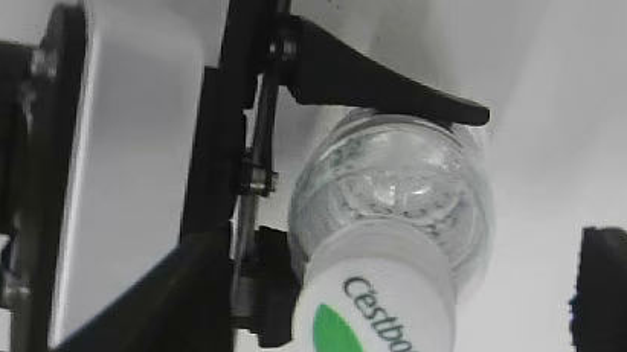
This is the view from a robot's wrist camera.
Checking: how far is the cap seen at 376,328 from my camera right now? 14cm
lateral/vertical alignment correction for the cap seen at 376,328 left: 1cm; down: 2cm
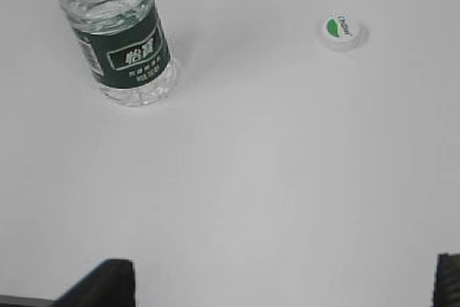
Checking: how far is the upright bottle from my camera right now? 38cm
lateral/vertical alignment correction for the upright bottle left: 10cm; up: 0cm
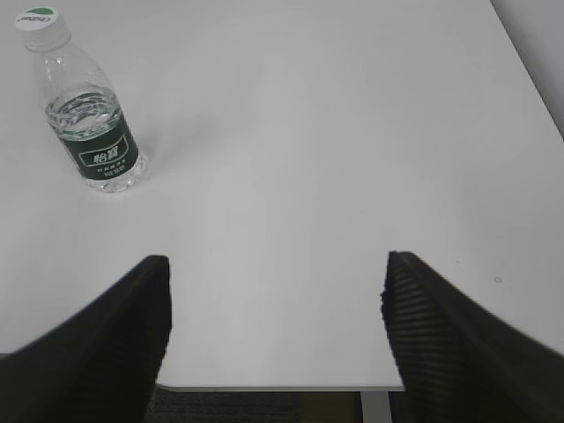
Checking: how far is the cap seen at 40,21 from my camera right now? 31cm
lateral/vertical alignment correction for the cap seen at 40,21 left: 16cm; up: 6cm
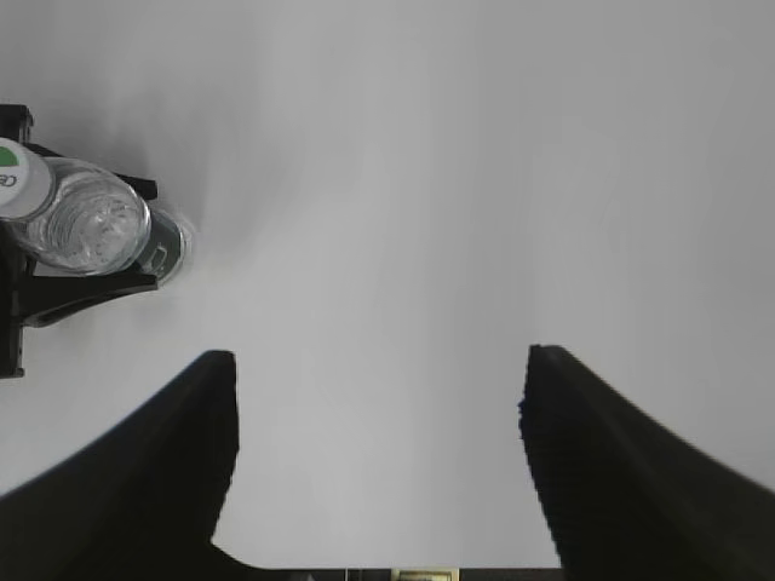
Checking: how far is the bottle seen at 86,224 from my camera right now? 31cm
